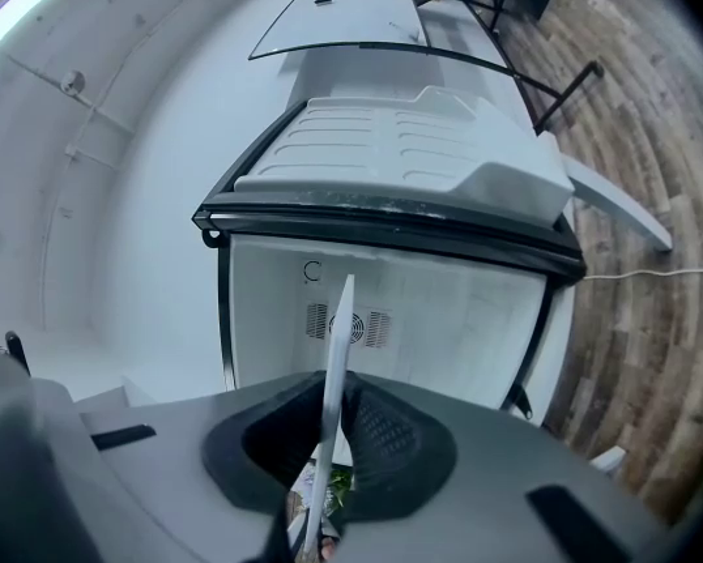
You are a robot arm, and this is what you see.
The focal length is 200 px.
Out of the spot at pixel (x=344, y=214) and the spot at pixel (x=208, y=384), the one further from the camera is the spot at pixel (x=208, y=384).
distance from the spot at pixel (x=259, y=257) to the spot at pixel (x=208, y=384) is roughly 78 cm
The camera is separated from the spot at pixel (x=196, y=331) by 65 cm.
